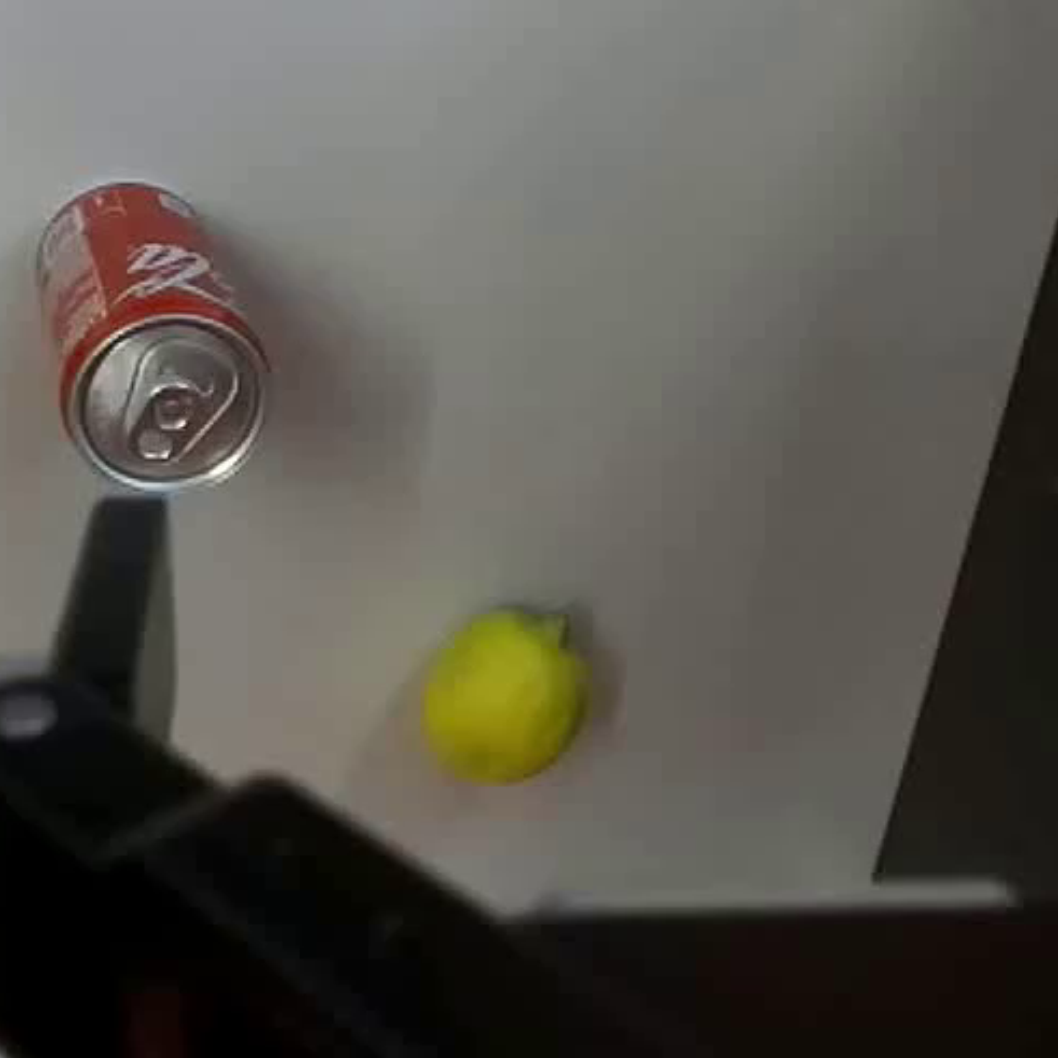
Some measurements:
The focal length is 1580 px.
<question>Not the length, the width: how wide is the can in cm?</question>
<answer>5.0</answer>
